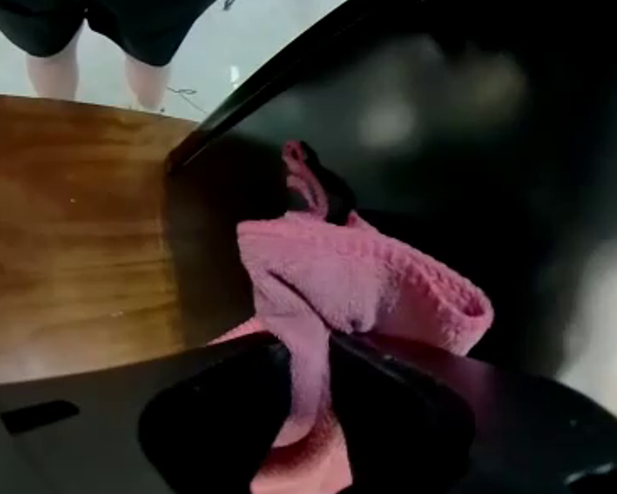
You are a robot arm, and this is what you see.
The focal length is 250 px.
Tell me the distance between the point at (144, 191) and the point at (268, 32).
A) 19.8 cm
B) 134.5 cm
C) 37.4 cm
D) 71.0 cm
B

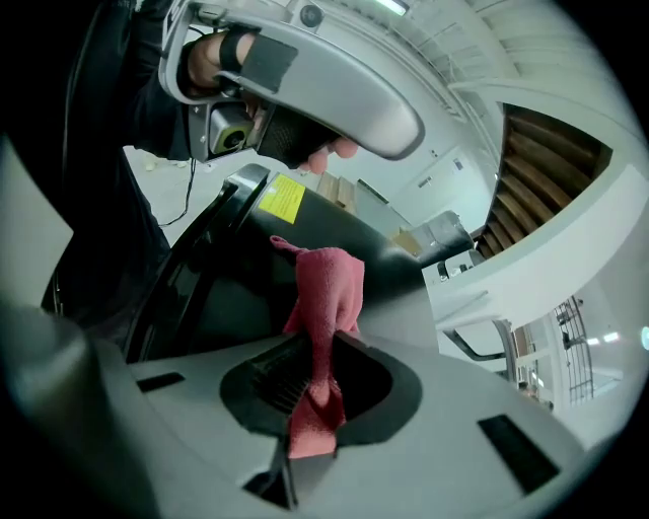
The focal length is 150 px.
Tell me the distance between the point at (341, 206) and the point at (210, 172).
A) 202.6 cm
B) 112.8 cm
A

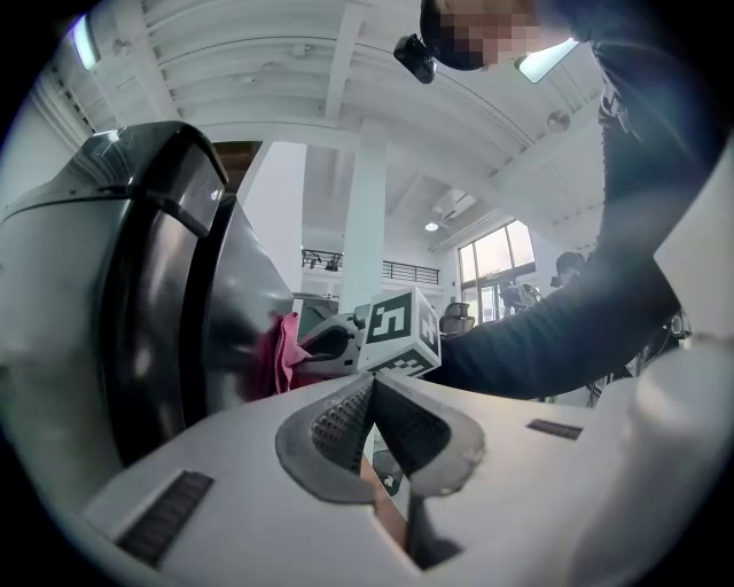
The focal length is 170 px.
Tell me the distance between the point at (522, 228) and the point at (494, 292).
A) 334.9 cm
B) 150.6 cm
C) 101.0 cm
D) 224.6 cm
D

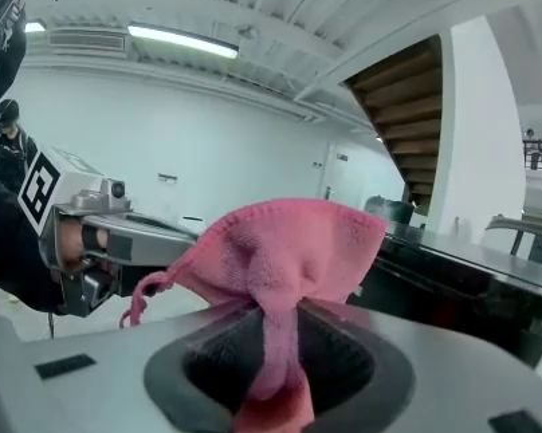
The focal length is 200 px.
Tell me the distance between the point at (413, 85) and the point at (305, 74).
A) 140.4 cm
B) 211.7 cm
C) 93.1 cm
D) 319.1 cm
A

